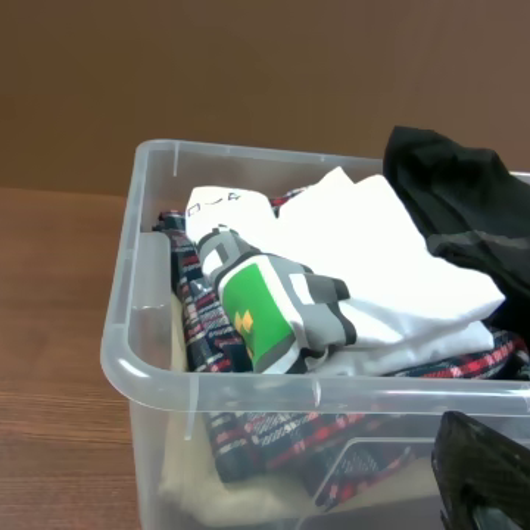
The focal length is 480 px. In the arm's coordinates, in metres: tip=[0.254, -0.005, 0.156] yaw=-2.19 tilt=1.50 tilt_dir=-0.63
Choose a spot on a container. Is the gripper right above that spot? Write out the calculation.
Container: pixel (130, 370)
Where the gripper would land: below the image
Error right in the image ≈ -0.020 m
Error up in the image ≈ 0.058 m
Image right, in the arm's axes = (cos(yaw), sin(yaw)) = (cos(-2.19), sin(-2.19)) = (-0.580, -0.814)
Image up, in the arm's axes = (-sin(yaw), cos(yaw)) = (0.814, -0.580)
Move = error right * image right + error up * image up = -0.020 * (-0.580, -0.814) + 0.058 * (0.814, -0.580) = (0.059, -0.017) m
New position = tip + move = (0.254, -0.005) + (0.059, -0.017) = (0.313, -0.022) m
Length of the move = sqrt(0.059^2 + (-0.017)^2) = 0.061 m
Lined up (within 0.02 m)? 0.061 >= 0.02, so no
